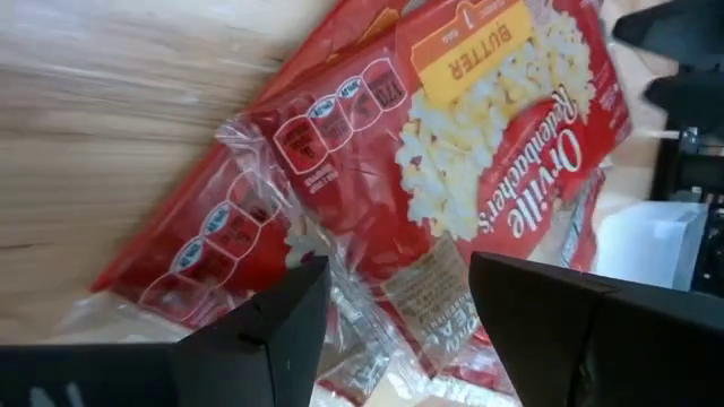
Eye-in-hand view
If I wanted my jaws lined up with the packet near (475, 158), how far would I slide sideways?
3 cm right

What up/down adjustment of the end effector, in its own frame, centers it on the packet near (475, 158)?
3 cm up

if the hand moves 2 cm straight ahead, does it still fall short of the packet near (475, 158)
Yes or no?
Yes

